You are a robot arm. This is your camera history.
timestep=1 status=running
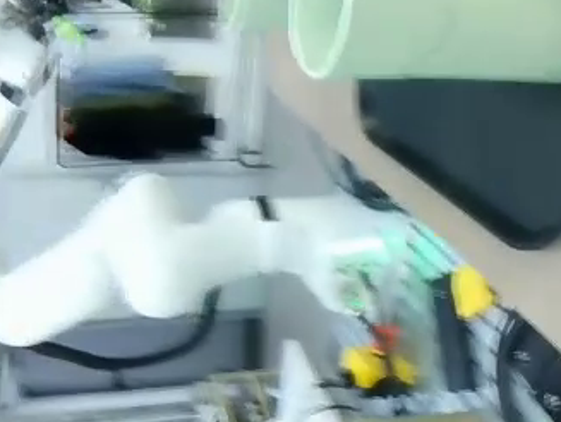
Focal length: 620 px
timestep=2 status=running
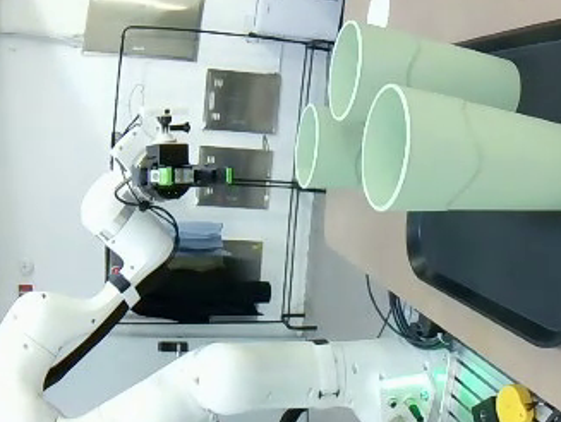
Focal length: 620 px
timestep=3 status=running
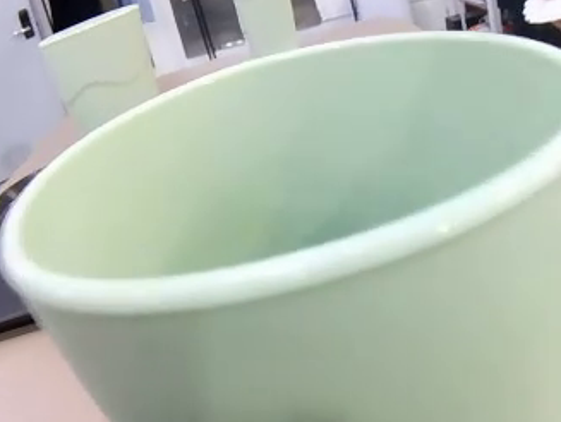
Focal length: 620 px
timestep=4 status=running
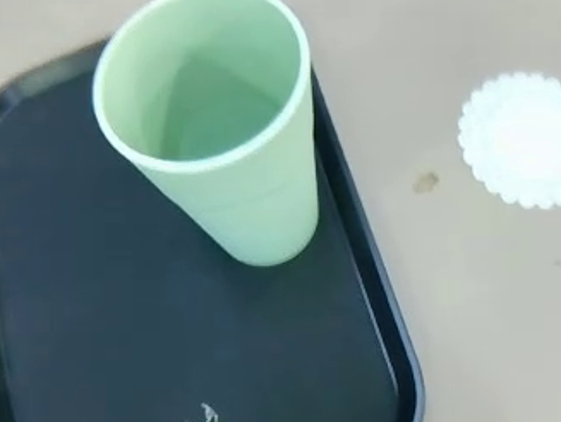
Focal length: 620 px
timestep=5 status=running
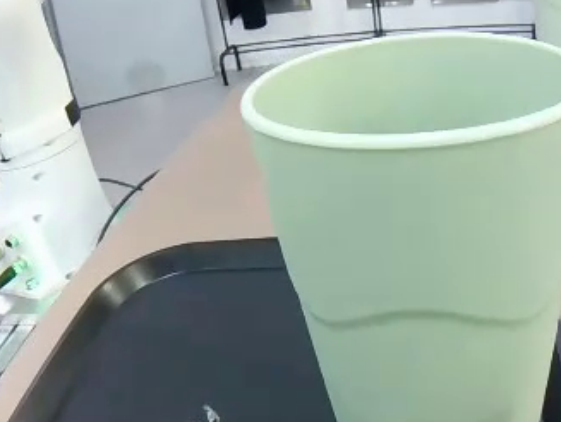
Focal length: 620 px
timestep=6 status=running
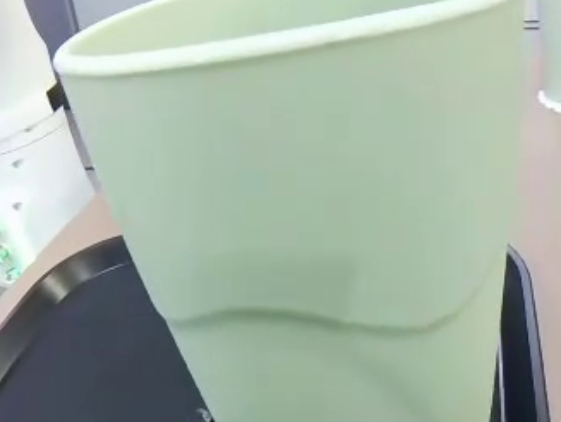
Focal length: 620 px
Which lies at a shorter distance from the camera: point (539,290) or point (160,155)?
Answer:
Point (160,155), I think.
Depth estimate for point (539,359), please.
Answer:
Point (539,359) sits about 0.210 m away.
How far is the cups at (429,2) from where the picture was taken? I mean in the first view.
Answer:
That's 0.278 m.
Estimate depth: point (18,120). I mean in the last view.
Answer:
Approximately 0.591 m.
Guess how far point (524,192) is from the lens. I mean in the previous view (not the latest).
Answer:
Looks like 0.119 m.
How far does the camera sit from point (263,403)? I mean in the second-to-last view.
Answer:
Around 0.276 m.
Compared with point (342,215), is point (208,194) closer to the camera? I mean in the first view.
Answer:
No
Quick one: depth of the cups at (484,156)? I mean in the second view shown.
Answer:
Around 0.390 m.
